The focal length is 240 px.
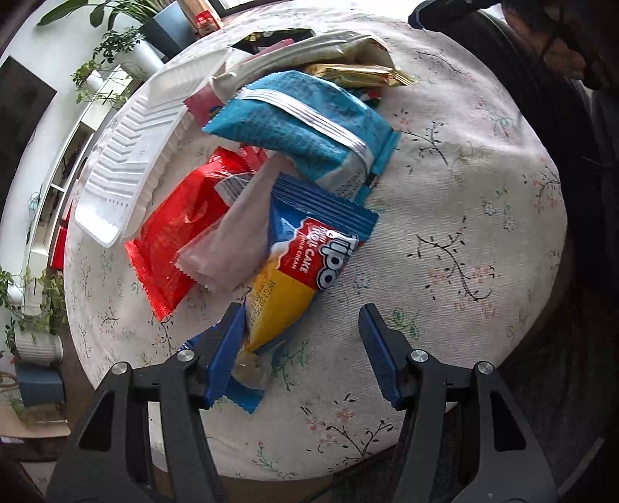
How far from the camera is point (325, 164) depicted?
118 millimetres

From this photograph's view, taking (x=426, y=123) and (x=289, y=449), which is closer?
(x=289, y=449)

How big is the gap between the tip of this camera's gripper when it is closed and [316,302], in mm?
12

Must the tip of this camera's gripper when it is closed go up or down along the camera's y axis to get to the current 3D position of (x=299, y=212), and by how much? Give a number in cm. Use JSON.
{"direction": "up", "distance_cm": 5.3}

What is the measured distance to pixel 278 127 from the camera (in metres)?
0.113

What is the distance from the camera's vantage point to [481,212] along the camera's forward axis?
11.5 cm

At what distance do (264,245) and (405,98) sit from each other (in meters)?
0.156

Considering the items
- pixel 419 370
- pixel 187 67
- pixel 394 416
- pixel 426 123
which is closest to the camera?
pixel 419 370

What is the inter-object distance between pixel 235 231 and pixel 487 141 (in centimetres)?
18.4

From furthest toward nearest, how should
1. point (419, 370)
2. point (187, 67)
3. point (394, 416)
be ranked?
point (187, 67) → point (394, 416) → point (419, 370)

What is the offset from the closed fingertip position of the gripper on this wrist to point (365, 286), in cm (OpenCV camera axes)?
(3.6, -1.3, 0.0)

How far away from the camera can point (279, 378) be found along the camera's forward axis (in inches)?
5.24

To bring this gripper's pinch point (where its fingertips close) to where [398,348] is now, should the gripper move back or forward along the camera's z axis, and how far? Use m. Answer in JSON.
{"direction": "back", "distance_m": 0.054}

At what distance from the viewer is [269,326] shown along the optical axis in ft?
0.357

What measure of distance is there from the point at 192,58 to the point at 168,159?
18.1 centimetres

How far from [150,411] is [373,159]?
0.282 metres

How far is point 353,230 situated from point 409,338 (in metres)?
0.068

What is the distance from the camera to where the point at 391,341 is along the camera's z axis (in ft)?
0.266

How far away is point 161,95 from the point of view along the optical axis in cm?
28.4

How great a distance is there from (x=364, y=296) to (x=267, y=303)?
5.5 centimetres

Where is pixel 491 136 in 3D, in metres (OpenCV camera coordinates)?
(0.138, -0.081, 0.119)

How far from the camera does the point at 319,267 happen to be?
11.4 centimetres

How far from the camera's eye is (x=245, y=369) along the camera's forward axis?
4.63 inches

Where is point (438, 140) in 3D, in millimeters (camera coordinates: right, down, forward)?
(94, -74, 133)

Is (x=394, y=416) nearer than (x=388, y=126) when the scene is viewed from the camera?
Yes

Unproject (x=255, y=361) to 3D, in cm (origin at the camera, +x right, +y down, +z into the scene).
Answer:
(-2.5, 6.2, 12.0)

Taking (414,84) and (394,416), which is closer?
(394,416)
